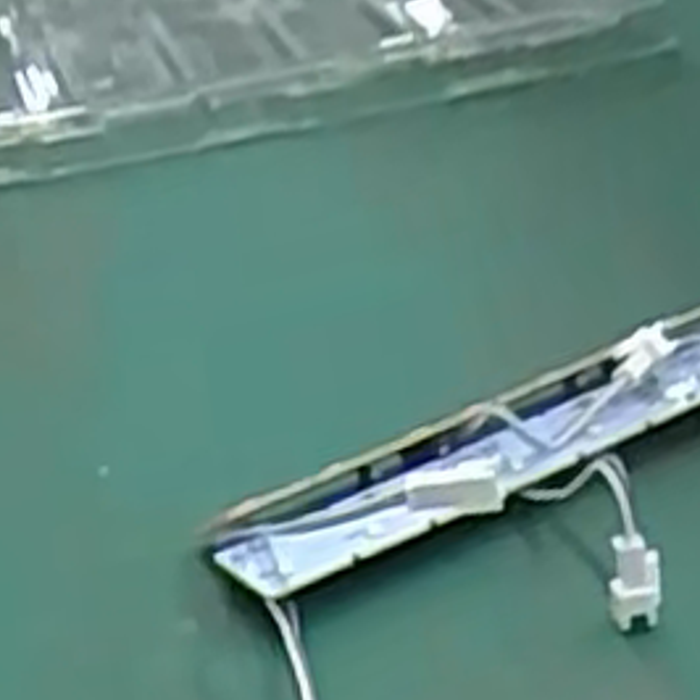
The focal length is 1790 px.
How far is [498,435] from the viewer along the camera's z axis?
429 millimetres

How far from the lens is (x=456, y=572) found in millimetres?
405

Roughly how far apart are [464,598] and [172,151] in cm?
29.5

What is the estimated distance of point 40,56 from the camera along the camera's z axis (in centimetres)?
75.5

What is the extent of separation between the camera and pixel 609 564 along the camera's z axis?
1.289ft

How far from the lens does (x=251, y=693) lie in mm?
372

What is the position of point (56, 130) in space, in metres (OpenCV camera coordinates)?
(-0.104, -0.078, 0.645)

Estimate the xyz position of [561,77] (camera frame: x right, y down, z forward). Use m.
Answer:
(0.078, -0.100, 0.678)

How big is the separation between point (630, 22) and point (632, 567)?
1.186 feet

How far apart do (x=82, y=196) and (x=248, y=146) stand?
0.207 ft

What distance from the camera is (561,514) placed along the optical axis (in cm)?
41.4

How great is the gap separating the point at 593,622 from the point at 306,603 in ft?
0.204

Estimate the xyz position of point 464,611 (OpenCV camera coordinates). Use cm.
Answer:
(2.5, 5.7, 39.1)

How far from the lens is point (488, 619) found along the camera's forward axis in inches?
15.21

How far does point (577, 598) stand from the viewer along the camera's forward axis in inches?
15.35

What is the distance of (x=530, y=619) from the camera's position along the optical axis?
386 mm

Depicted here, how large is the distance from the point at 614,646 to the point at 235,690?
0.081 m
